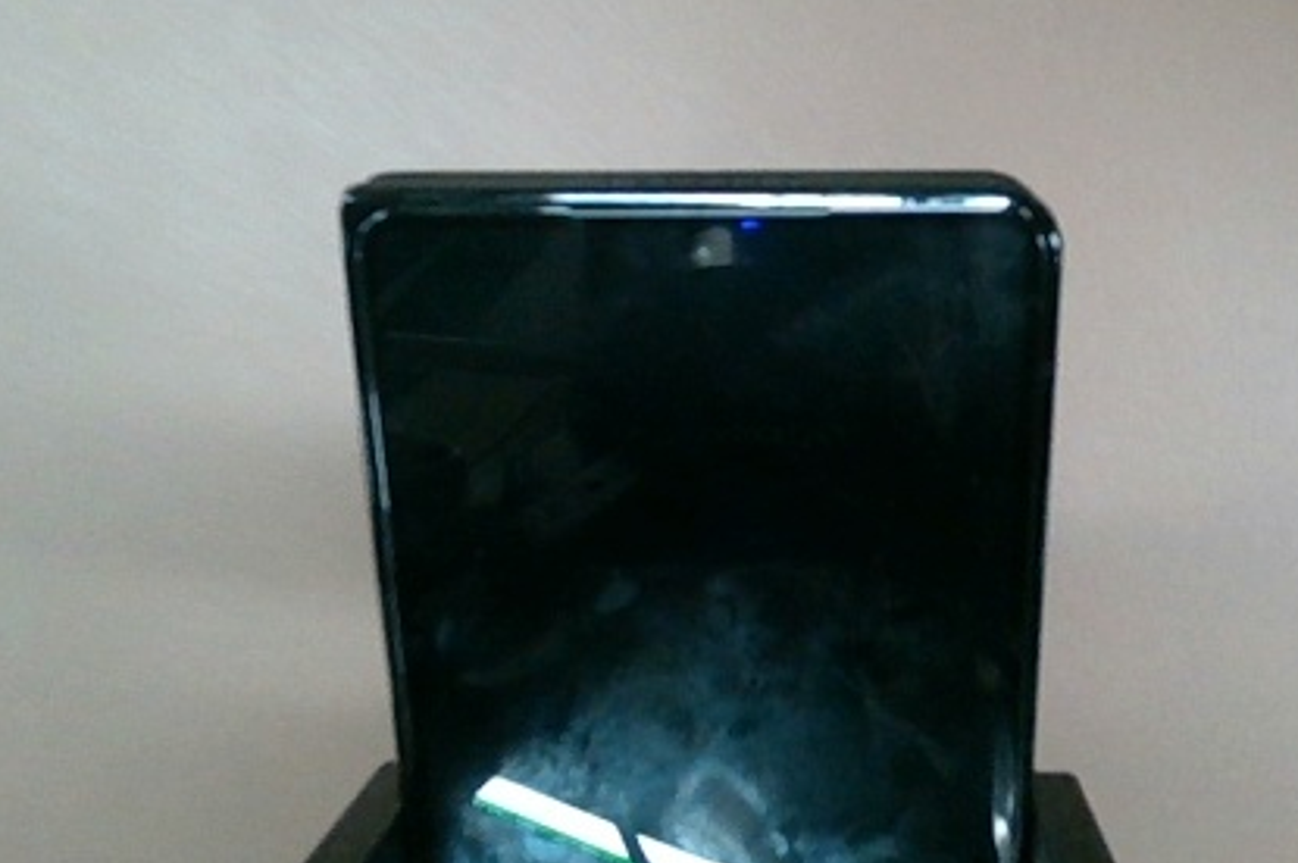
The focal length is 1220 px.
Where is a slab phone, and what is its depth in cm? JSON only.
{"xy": [708, 626], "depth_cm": 12.5}
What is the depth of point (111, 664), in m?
0.26
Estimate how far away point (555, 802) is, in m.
0.13
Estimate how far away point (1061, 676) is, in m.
0.31
